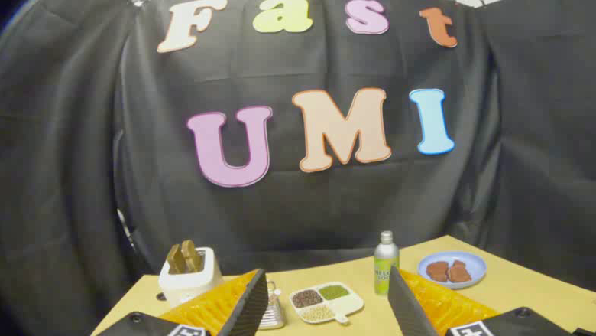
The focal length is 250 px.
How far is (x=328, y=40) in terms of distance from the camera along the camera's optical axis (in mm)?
825

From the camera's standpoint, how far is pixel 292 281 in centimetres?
64.5

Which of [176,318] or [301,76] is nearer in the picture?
[176,318]

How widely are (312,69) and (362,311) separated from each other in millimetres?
856

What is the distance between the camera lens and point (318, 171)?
0.836 meters

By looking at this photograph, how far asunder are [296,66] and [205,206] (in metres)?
0.628

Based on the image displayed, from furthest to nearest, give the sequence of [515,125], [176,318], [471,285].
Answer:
[515,125], [471,285], [176,318]

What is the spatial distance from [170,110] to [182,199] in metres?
0.349

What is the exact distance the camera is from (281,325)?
0.430 meters

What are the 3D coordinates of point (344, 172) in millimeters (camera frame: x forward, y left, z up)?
(844, -160, -18)

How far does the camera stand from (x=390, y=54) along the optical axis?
841 mm

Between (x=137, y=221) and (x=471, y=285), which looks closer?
(x=471, y=285)

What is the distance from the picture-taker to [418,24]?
0.841m

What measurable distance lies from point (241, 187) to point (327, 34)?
71.0 centimetres

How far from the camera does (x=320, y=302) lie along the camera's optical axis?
499 millimetres

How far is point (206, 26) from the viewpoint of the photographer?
2.555 ft

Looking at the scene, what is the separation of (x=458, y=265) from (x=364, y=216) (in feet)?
1.297

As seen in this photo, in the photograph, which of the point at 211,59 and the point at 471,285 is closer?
the point at 471,285

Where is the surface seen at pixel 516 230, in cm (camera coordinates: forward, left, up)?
(72.4, -90.7, -30.5)

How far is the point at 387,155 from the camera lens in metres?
0.853

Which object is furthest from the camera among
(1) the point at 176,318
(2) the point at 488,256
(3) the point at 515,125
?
(3) the point at 515,125

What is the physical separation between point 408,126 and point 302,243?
0.624 meters

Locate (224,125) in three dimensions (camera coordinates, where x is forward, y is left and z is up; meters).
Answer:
(0.801, 0.249, 0.159)
